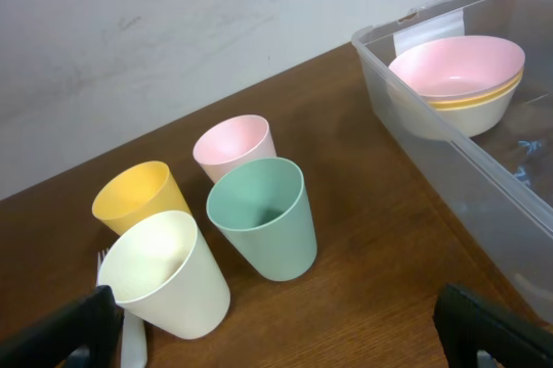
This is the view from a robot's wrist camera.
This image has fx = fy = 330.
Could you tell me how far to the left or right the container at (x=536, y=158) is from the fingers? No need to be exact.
9 inches to the right
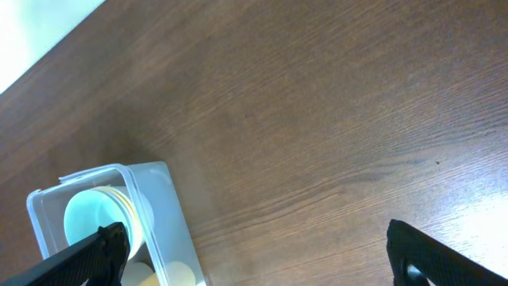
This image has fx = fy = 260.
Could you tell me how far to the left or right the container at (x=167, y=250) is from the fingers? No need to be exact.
4 inches to the left
